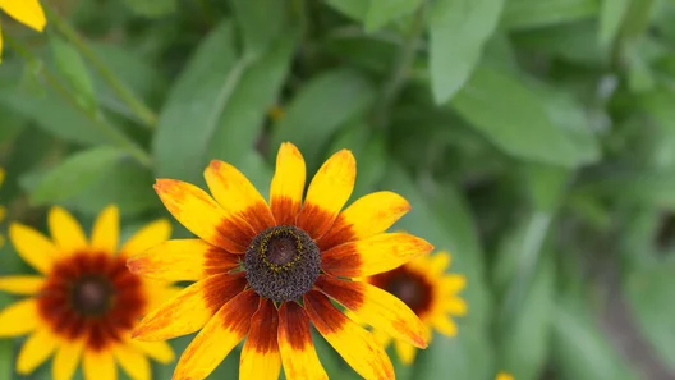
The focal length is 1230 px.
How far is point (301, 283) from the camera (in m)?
0.34
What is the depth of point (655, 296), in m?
0.63
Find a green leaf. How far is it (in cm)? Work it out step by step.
Pixel: (217, 102)
Edges: (160, 175), (285, 35)
Apparent size = sqrt((285 - 160)^2 + (175 - 35)^2) = 188 px
True size ≈ 7.2 cm
Depth = focal length * true size / apparent size = 1230 * 7.2 / 188 = 47.1 cm
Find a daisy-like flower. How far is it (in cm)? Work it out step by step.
Pixel: (280, 279)
Edges: (134, 271), (431, 248)
Apparent size = sqrt((431 - 134)^2 + (271 - 248)^2) = 298 px
True size ≈ 8.4 cm
Depth = focal length * true size / apparent size = 1230 * 8.4 / 298 = 34.7 cm
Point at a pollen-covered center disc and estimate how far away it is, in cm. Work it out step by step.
Pixel: (283, 264)
Edges: (255, 291), (310, 237)
Apparent size = sqrt((310 - 255)^2 + (291 - 237)^2) = 77 px
True size ≈ 2.2 cm
Depth = focal length * true size / apparent size = 1230 * 2.2 / 77 = 35.1 cm
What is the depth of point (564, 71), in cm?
57.8
